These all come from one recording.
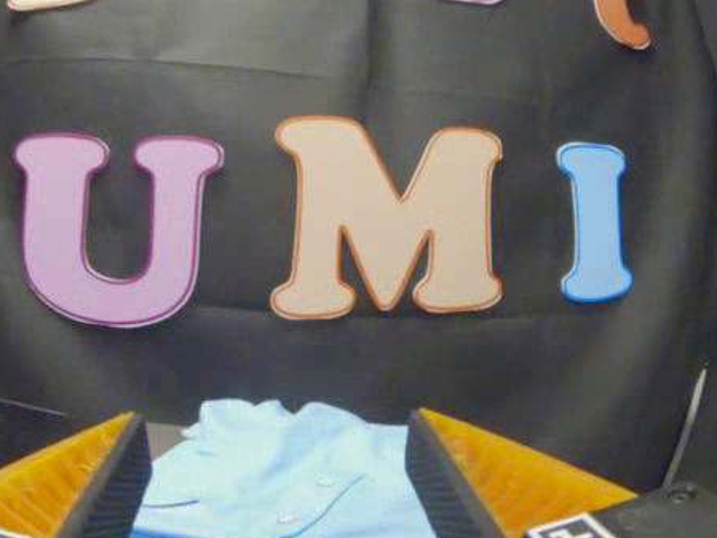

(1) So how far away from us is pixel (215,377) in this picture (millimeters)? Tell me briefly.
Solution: Around 668 millimetres.
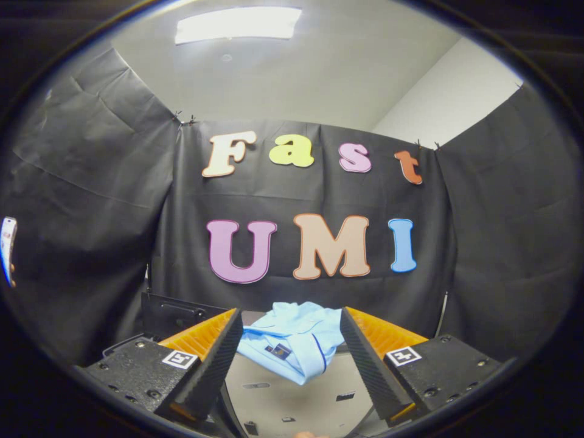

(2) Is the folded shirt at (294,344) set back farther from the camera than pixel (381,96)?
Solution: No
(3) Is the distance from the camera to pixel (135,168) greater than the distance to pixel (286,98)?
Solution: No
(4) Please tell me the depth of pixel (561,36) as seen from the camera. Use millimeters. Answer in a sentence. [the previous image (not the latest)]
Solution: Pixel (561,36) sits about 784 millimetres away.
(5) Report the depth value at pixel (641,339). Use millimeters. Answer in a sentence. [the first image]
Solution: The depth is 770 millimetres.
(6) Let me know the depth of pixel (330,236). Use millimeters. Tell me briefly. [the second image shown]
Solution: About 784 millimetres.
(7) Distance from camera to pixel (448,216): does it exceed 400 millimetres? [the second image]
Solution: Yes
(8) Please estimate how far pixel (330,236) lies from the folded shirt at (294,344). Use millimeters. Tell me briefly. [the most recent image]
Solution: Best guess: 565 millimetres.
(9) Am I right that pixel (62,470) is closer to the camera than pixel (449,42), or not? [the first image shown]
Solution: Yes
